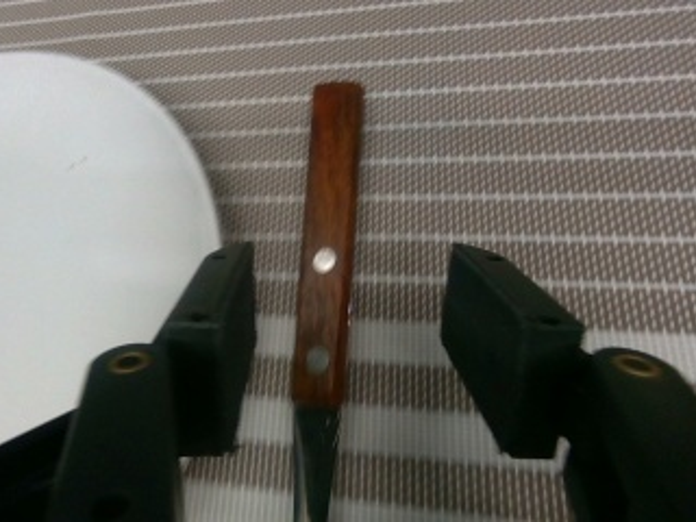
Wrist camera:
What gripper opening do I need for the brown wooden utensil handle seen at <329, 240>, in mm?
14 millimeters
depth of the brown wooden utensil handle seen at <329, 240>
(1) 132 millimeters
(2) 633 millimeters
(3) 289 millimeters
1
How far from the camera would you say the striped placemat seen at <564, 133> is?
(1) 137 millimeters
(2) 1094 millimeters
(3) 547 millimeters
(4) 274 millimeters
1
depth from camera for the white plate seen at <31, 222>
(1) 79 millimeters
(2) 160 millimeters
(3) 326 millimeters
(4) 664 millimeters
2
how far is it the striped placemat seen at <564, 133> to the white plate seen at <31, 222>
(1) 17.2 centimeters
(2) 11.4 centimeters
1
